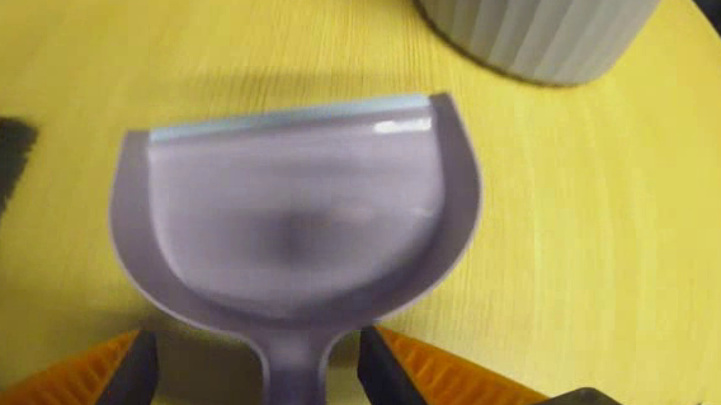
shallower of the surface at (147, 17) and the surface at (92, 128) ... the surface at (92, 128)
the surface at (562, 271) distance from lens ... 0.249 m
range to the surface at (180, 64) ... 0.301 m
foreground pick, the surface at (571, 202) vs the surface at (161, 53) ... the surface at (571, 202)
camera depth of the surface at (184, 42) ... 0.309 m
